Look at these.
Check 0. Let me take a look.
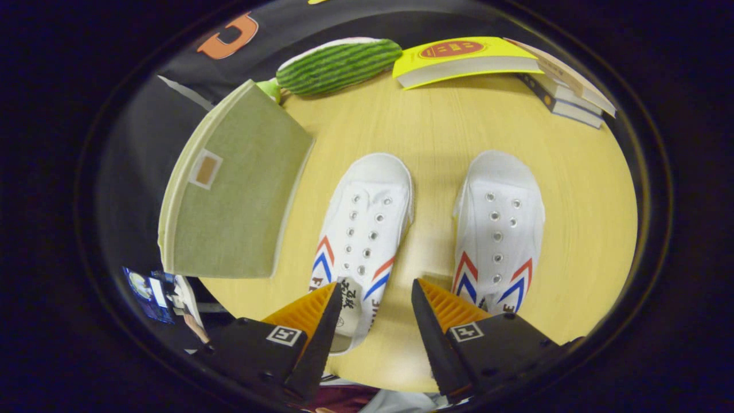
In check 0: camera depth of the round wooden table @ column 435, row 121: 0.229 m.
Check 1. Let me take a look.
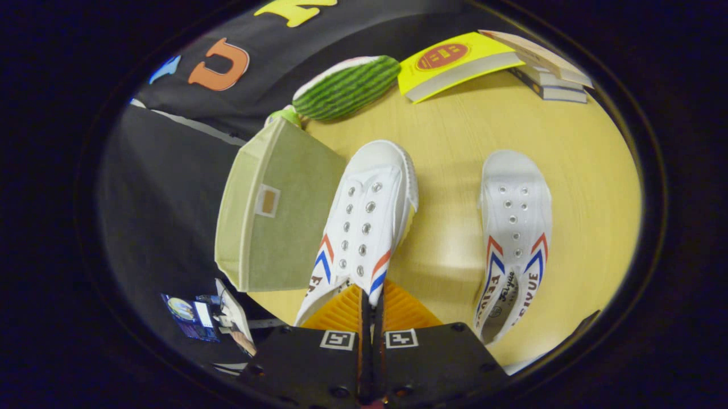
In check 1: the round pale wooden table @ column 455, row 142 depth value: 0.254 m.
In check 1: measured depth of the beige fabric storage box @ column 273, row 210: 0.219 m.
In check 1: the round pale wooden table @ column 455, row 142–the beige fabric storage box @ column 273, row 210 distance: 0.295 m.
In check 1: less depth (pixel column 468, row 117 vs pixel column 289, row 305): Pixel column 468, row 117.
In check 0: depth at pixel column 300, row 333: 0.062 m.
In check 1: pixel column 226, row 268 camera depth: 0.215 m.
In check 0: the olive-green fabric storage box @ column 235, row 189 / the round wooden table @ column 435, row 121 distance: 0.288 m.
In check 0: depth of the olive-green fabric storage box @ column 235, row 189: 0.177 m.
